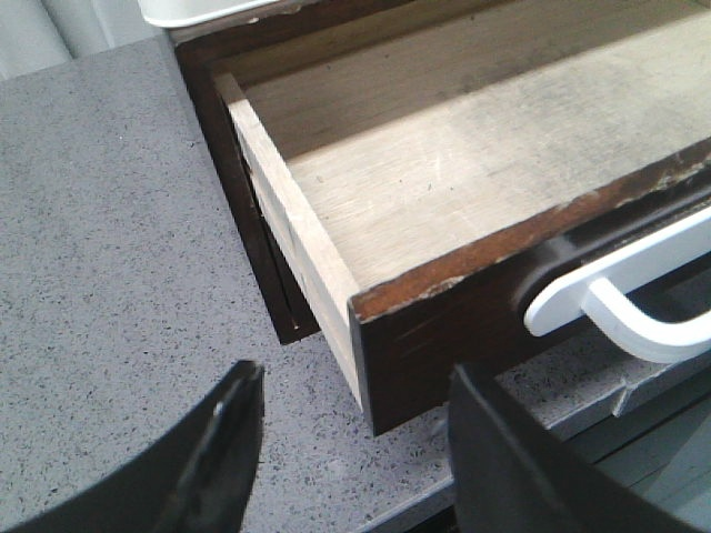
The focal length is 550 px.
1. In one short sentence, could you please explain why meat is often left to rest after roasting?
Resting lets the juices settle back through the meat, so it stays moist when cut.
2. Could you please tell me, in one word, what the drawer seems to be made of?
Wood
3. Does the end effector need a leftward or rightward shift to align with the white handle located at (622, 305)?
Should be right.
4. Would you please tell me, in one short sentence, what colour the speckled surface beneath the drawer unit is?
The speckled surface is grey.
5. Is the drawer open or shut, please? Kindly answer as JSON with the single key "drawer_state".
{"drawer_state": "open"}
6. Along the line the hand is pointing, how far ahead of the fingertips does the white handle located at (622, 305) lie?
51 millimeters ahead.
